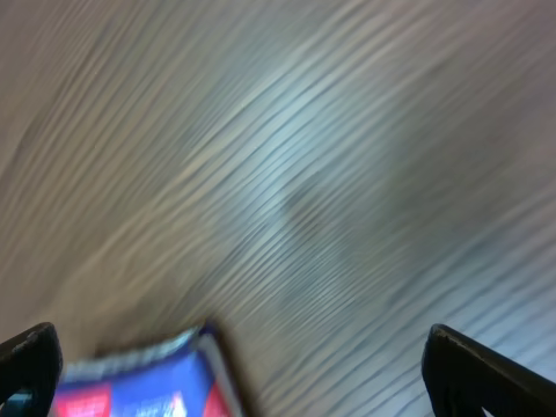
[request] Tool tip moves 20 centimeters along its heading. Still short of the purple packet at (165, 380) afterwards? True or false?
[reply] False.
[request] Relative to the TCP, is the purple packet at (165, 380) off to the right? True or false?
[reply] False.
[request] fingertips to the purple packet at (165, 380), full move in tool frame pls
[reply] 5.0 centimeters to the left; 13.6 centimeters down; 10.5 centimeters forward.
